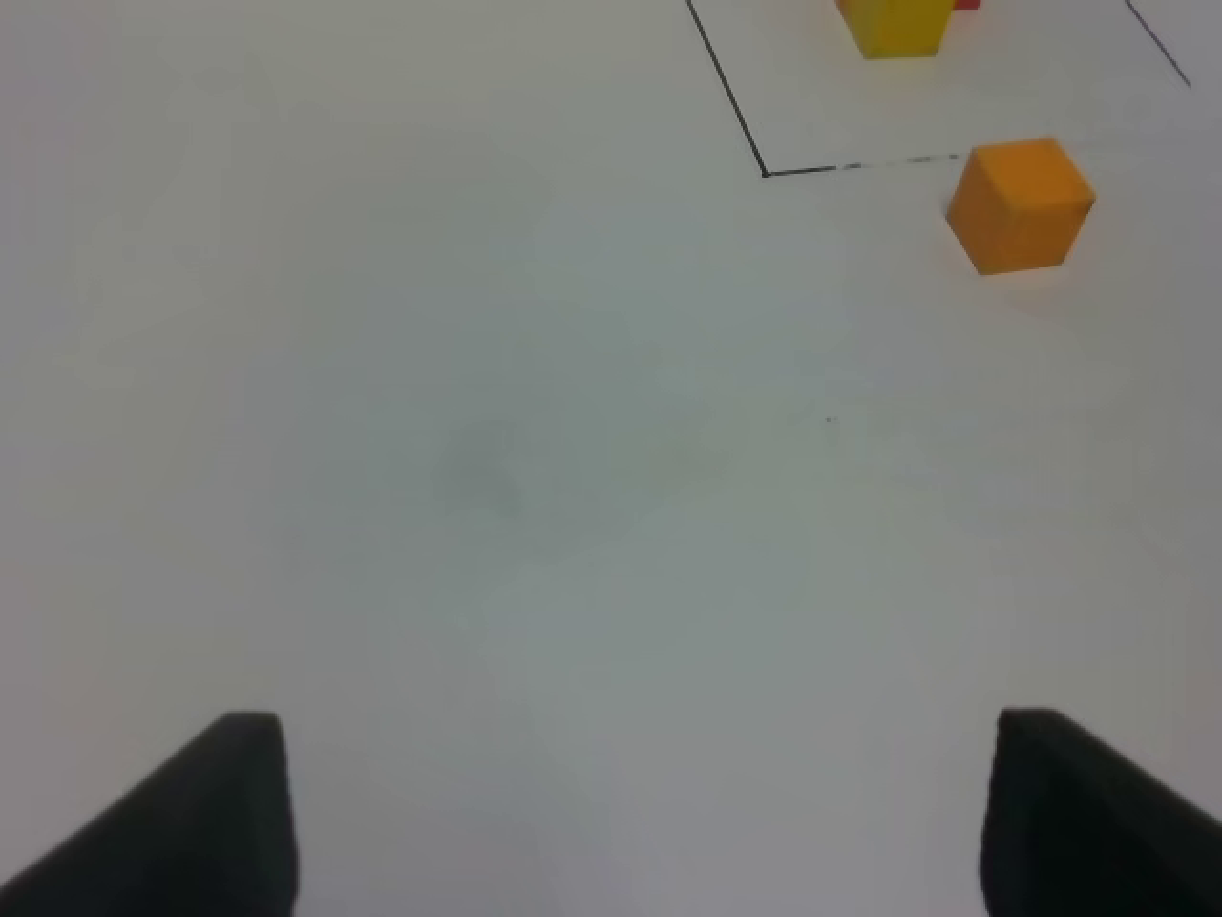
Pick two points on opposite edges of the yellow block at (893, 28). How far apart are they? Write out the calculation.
True size ~ 4.7 cm
Edges: (850, 28), (944, 28)
Size in the image = 944 - 850 = 94 px
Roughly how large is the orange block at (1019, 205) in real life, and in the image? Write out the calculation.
True size ~ 6.2 cm
Edges: (947, 215), (1095, 195)
Size in the image = sqrt((1095 - 947)**2 + (215 - 195)**2) = 149 px
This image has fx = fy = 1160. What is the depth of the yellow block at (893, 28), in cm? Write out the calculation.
Depth = focal length * true size / size in the image = 1160 * 4.7 / 94 = 58.0 cm
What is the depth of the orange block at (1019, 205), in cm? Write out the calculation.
Depth = focal length * true size / size in the image = 1160 * 6.2 / 149 = 48.3 cm
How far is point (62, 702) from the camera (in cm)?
36.9
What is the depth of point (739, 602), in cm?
40.5
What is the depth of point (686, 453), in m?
0.442
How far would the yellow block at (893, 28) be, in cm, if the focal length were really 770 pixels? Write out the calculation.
Depth = focal length * true size / size in the image = 770 * 4.7 / 94 = 38.5 cm
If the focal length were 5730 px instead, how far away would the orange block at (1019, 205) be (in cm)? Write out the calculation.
Depth = focal length * true size / size in the image = 5730 * 6.2 / 149 = 238.4 cm
